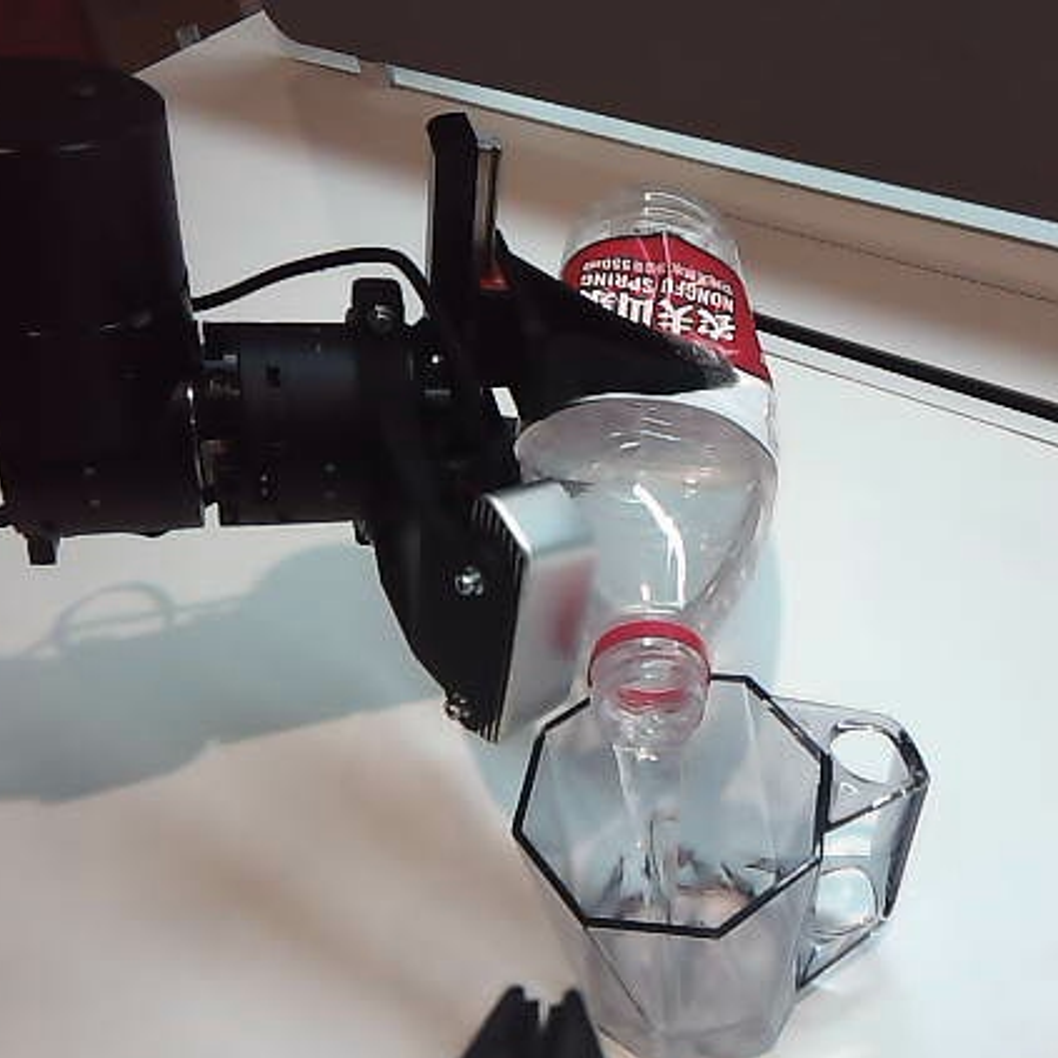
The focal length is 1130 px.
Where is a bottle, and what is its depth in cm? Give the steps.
Position in the image: (671, 473)
Edges: (523, 468), (774, 468)
Apparent size = 774 - 523 = 251 px
Physical size ≈ 6.3 cm
Depth = focal length * physical size / apparent size = 1130 * 6.3 / 251 = 28.4 cm
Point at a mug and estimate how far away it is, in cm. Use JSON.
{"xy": [799, 801], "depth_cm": 31.2}
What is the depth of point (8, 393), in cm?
27.3
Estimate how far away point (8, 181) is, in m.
0.24
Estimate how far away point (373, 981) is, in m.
0.37
